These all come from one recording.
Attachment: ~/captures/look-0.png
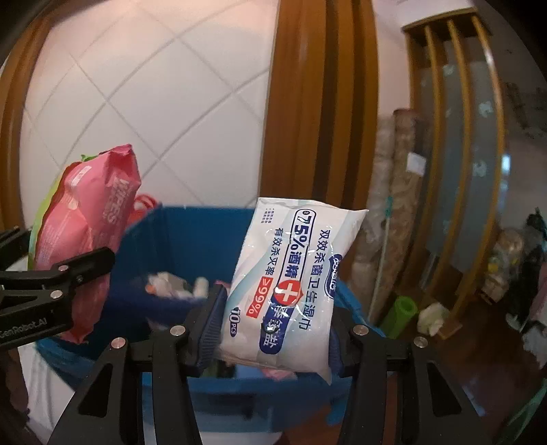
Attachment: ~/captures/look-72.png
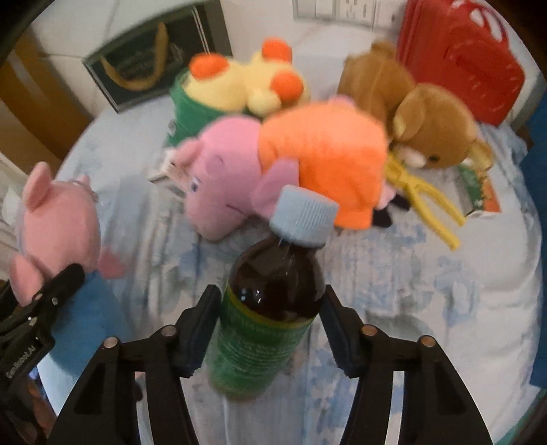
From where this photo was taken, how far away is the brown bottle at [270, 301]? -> About 8.9 cm.
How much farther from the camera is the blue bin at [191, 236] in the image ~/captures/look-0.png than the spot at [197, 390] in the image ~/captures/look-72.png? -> 47.7 cm.
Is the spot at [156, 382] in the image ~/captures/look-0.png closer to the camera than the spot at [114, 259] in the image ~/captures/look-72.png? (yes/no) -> Yes.
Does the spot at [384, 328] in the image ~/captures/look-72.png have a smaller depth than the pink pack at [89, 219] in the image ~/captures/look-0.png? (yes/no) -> No.
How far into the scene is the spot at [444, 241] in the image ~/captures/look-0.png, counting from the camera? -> About 85.1 cm.
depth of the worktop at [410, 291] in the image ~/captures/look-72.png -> About 17.2 cm.
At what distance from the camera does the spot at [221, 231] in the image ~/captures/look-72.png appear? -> About 19.7 cm.
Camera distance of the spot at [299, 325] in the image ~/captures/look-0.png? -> About 8.6 cm.
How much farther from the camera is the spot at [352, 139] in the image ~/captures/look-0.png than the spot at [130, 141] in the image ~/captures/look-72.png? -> 46.8 cm.
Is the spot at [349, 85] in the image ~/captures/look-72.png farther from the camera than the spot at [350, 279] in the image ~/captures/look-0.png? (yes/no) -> No.
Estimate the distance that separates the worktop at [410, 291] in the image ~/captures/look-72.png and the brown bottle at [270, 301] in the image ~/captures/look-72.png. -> About 16.7 cm.
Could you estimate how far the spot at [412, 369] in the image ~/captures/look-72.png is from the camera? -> About 5.5 cm.
